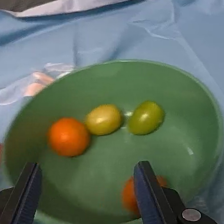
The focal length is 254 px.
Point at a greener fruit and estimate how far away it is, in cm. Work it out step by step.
Location: (147, 118)
Edges: (134, 134), (158, 104)
Size in pixels = sqrt((158 - 134)^2 + (134 - 104)^2) = 38 px
True size: about 4.5 cm
Distance = focal length * true size / size in pixels = 254 * 4.5 / 38 = 30.1 cm
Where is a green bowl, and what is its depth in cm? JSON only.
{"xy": [208, 108], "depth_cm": 21.2}
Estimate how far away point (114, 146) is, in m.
0.297
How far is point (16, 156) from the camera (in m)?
0.240
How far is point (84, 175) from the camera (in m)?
0.274
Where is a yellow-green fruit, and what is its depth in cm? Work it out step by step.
Location: (104, 119)
Edges: (97, 106), (111, 133)
Size in pixels = sqrt((111 - 97)^2 + (133 - 106)^2) = 30 px
True size: about 3.6 cm
Distance = focal length * true size / size in pixels = 254 * 3.6 / 30 = 30.5 cm
